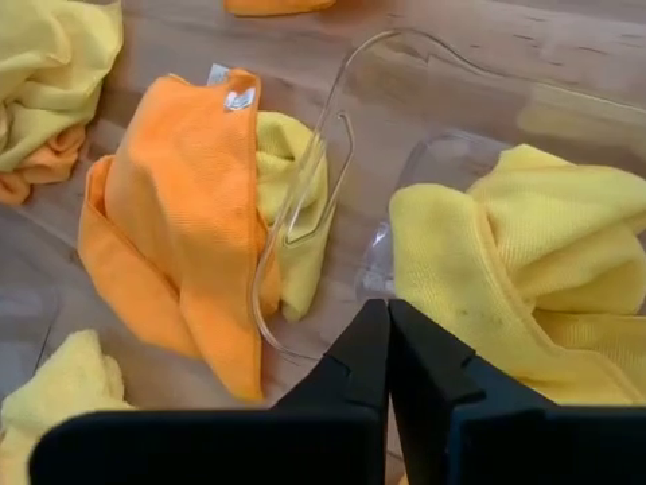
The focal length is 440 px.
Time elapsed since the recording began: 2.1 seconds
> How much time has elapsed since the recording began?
The elapsed time since the recording began is 2.1 seconds.
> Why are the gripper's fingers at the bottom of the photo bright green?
They are black, not green.
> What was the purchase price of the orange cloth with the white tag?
The price of the orange cloth cannot be determined from the photo.
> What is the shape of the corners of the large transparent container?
They are rounded.
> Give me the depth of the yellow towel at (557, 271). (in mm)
About 209 millimetres from the camera.
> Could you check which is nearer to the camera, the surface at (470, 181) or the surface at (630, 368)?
Should be the surface at (630, 368).
